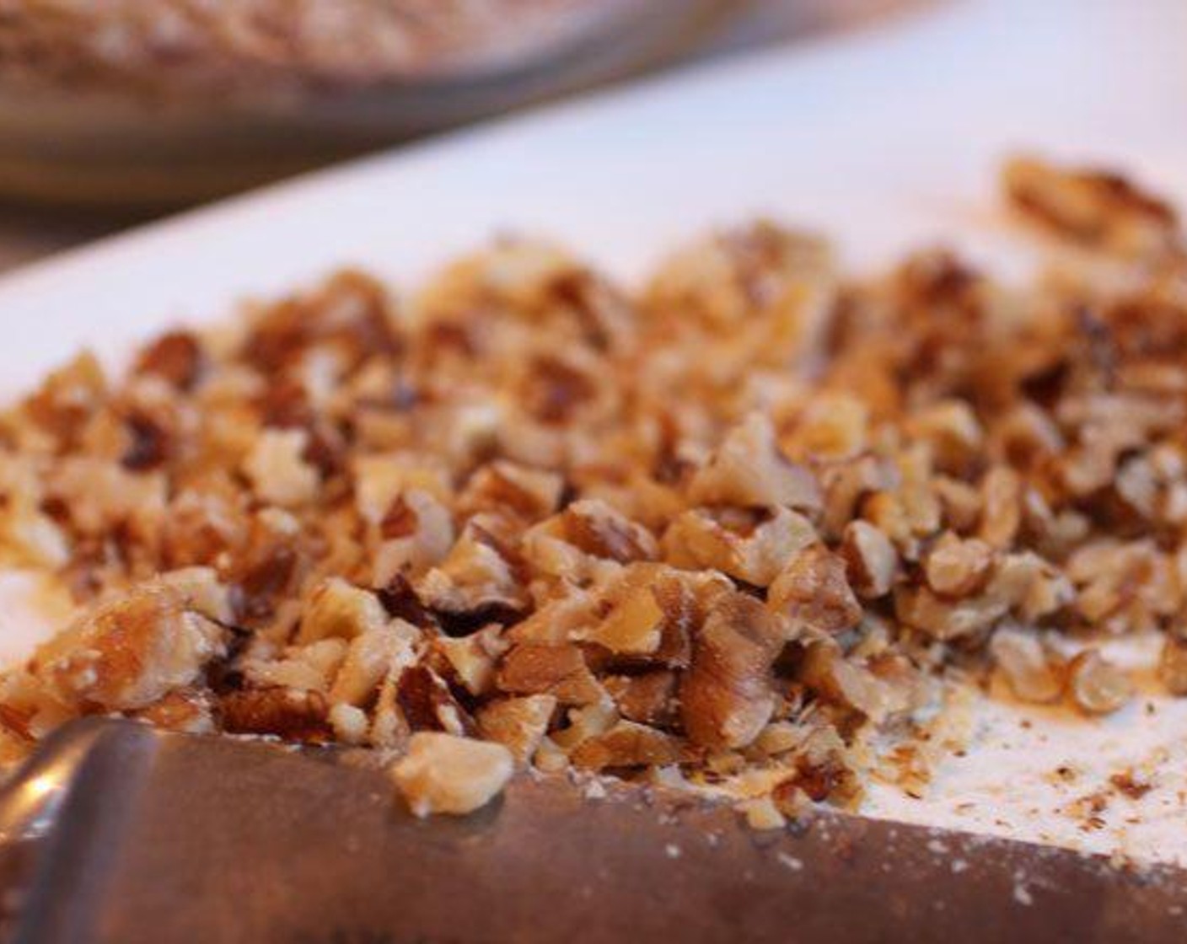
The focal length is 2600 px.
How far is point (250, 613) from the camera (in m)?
0.216
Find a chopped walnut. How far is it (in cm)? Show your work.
Location: (130, 650)
Edges: (34, 676), (220, 626)
Apparent size = √((220 − 34)² + (676 − 626)²) = 193 px
True size ≈ 1.5 cm
Depth = focal length × true size / apparent size = 2600 × 1.5 / 193 = 20.2 cm
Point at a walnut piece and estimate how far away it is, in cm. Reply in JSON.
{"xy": [451, 773], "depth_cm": 19.1}
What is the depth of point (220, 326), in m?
0.262
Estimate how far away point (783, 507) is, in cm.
21.7
